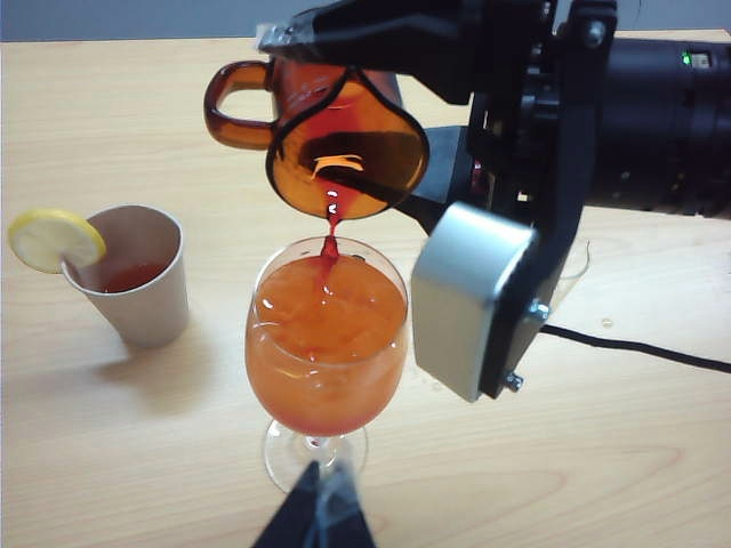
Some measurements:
The distance between the lens and pixel (x=388, y=47) is 16.1cm.
Looking through the camera, pixel (x=466, y=55) is about 15.4cm away.
Measured from the camera, the farther of pixel (x=587, y=410) and pixel (x=605, y=58) is pixel (x=587, y=410).
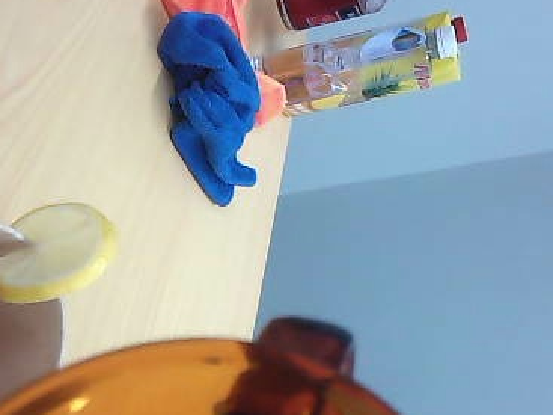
The distance between the lens and pixel (x=302, y=195) is 260.0cm.
Looking through the camera, pixel (x=296, y=138) is about 241.5cm away.
Measured from the camera, the farther of pixel (x=299, y=71) and pixel (x=544, y=199) is pixel (x=544, y=199).
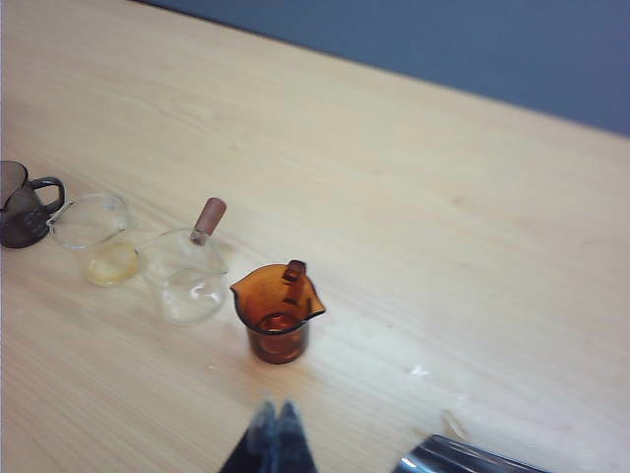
The distance between the lens and pixel (x=334, y=251) is 43.0cm.
Looking through the camera, pixel (x=247, y=93) is about 59.0cm away.
Measured from the camera, the farther of pixel (x=124, y=377) and pixel (x=251, y=50) is pixel (x=251, y=50).
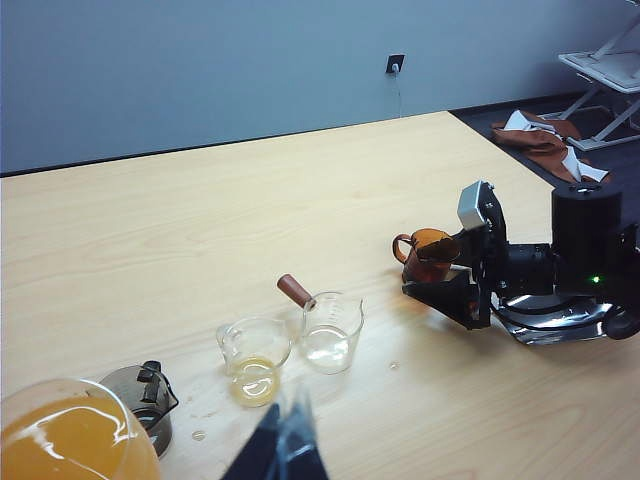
The distance between the lens and pixel (x=251, y=361) is 45.3cm.
Looking through the camera, pixel (x=576, y=248) is about 44.8cm away.
Measured from the camera, the farther of pixel (x=85, y=94) and pixel (x=540, y=25) is pixel (x=540, y=25).
